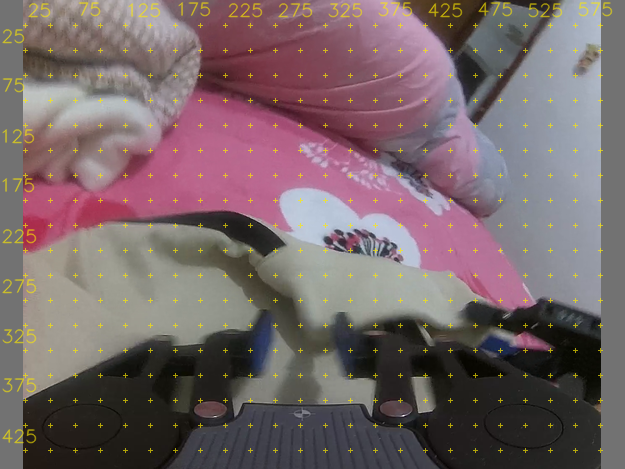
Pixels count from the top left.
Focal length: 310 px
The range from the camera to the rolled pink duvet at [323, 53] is 14.7 inches.
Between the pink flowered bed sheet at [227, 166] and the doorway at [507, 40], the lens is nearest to the pink flowered bed sheet.
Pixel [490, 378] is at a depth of 2.6 inches.
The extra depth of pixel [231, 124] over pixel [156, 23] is 6.2 inches.
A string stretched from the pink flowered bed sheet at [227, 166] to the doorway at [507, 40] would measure 109.2 inches.
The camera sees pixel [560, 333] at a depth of 6.9 inches.
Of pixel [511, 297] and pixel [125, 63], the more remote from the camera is pixel [511, 297].
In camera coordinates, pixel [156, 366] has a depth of 2.9 inches.
